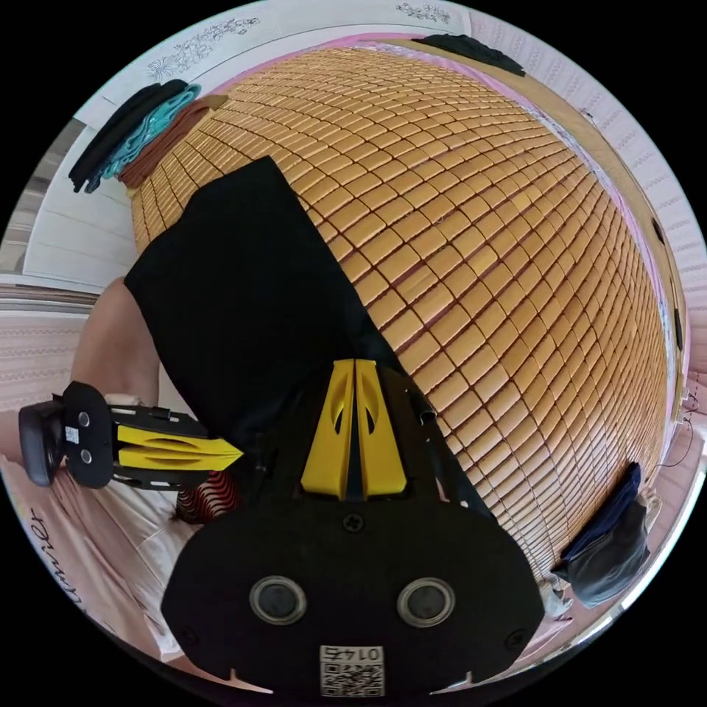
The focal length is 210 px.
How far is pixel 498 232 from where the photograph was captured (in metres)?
0.181

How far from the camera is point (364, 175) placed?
0.617ft

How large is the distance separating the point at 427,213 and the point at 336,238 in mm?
105

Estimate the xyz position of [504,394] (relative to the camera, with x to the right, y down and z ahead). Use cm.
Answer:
(16.5, 3.6, 19.6)

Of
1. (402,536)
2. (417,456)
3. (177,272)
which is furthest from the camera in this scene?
(177,272)

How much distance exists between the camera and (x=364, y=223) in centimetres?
19.1

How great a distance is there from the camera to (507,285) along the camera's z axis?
0.187m

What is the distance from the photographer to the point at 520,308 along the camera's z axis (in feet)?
0.616

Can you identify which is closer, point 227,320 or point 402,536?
point 402,536

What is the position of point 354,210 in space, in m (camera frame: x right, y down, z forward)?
(-0.002, -0.163, 0.190)

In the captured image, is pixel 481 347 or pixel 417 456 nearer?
pixel 417 456

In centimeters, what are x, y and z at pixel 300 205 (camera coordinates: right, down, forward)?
(-6.3, -17.3, 18.9)

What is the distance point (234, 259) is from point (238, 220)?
5.2 centimetres

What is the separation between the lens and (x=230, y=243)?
18.6 centimetres

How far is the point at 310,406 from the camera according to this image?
8.8cm

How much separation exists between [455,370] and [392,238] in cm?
15.2

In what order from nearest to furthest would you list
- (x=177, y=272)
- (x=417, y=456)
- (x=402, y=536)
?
(x=402, y=536), (x=417, y=456), (x=177, y=272)

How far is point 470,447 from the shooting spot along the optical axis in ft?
0.664

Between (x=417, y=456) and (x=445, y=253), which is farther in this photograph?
(x=445, y=253)

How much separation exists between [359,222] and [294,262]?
80 mm

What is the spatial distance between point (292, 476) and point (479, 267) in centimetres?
24.5

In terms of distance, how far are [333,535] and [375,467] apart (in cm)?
2.8

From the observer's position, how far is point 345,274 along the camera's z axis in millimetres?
199
